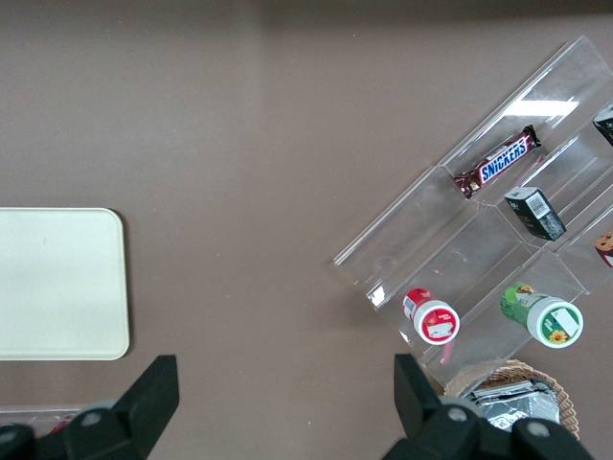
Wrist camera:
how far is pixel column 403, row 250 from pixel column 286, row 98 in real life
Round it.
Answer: 31 centimetres
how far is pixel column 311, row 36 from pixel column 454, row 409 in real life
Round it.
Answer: 59 centimetres
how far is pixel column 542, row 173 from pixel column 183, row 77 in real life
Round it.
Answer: 58 centimetres
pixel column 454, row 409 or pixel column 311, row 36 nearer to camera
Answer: pixel column 454, row 409
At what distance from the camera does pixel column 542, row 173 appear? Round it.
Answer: 59 centimetres
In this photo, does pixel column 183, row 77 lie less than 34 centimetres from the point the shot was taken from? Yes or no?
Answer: no
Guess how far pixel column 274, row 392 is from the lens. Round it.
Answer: 65 centimetres
